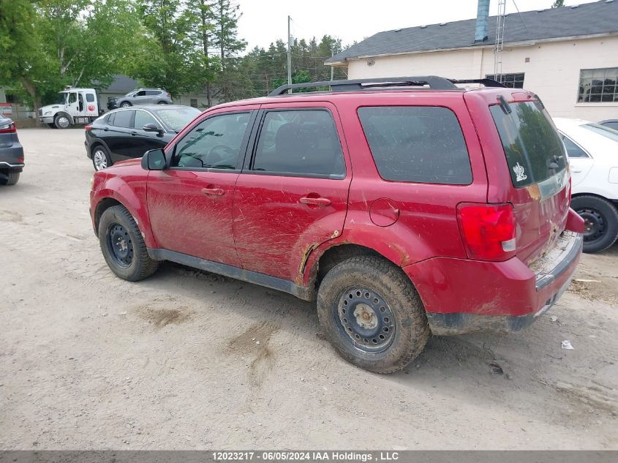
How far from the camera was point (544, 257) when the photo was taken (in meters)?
3.28

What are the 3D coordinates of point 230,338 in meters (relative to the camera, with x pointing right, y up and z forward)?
(-0.64, -0.87, 3.87)

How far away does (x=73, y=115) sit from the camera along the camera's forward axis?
1150 inches

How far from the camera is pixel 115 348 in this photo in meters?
3.72

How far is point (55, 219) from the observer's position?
7.59 metres

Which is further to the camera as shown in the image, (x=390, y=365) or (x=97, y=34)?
(x=97, y=34)

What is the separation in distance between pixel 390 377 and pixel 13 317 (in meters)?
3.37

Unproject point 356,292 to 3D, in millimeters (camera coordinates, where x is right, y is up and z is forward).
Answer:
(333, -425, 3318)

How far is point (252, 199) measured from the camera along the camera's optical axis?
3711mm

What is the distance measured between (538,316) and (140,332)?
9.99 ft

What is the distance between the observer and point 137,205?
467 cm

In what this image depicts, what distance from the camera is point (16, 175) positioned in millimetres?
10211

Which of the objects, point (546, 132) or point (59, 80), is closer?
point (546, 132)

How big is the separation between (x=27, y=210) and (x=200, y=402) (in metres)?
6.83

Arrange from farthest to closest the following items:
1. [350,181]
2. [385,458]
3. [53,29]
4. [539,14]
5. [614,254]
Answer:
[53,29]
[539,14]
[614,254]
[350,181]
[385,458]

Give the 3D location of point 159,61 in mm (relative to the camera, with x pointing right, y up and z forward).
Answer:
(-12674, 14475, 40281)

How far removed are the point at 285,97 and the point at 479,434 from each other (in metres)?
2.69

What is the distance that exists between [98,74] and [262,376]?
37252mm

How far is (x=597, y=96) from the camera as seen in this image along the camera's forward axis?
17.7 m

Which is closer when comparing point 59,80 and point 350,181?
point 350,181

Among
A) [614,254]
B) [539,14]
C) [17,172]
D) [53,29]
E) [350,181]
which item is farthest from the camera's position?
[53,29]

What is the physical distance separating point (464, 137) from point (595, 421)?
1.88 metres

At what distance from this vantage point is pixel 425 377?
3.34m
